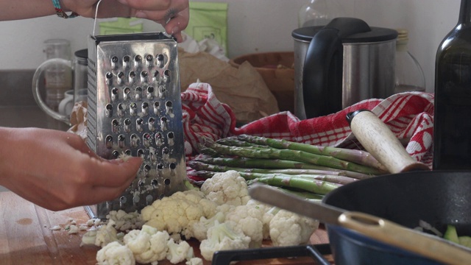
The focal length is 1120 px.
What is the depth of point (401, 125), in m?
1.489
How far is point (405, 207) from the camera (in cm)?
109.8
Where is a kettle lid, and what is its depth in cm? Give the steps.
Pixel: (348, 38)
Opposite edges: (293, 31), (397, 34)
Size in the image = √((397 − 293)² + (34 − 31)²) = 104 px
True size ≈ 15.2 cm
Distance from the camera = focal length × true size / size in the image = 1120 × 15.2 / 104 = 163.7 cm
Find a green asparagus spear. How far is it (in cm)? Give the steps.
Pixel: (291, 157)
Opposite edges: (204, 143), (383, 171)
Size in the image = √((383 − 204)² + (171 − 143)²) = 181 px
True size ≈ 22.5 cm
Distance from the camera = focal length × true size / size in the image = 1120 × 22.5 / 181 = 139.2 cm
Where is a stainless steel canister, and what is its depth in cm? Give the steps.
Pixel: (341, 65)
Opposite edges: (294, 90), (397, 36)
Size in the image = √((397 − 294)² + (90 − 36)²) = 116 px
True size ≈ 16.8 cm
Distance from the camera = focal length × true size / size in the image = 1120 × 16.8 / 116 = 162.2 cm
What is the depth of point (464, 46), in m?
1.306
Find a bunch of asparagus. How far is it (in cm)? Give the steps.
Pixel: (285, 163)
Opposite edges: (190, 161), (385, 171)
Size in the image = √((385 − 190)² + (171 − 161)²) = 195 px
True size ≈ 24.3 cm
Distance from the camera = focal length × true size / size in the image = 1120 × 24.3 / 195 = 139.6 cm
